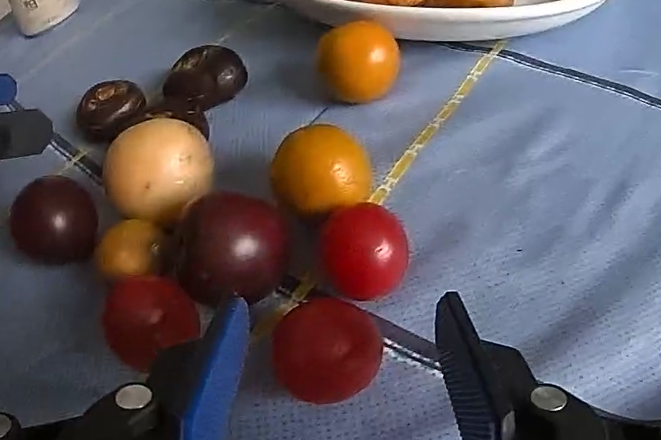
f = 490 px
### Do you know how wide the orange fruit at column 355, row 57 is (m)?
0.037 metres.

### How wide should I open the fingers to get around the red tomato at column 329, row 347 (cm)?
3.0 centimetres.

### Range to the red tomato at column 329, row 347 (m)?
0.126 metres.

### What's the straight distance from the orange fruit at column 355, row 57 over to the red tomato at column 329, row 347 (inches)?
5.1 inches.

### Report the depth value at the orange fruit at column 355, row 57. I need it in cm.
20.8 centimetres.

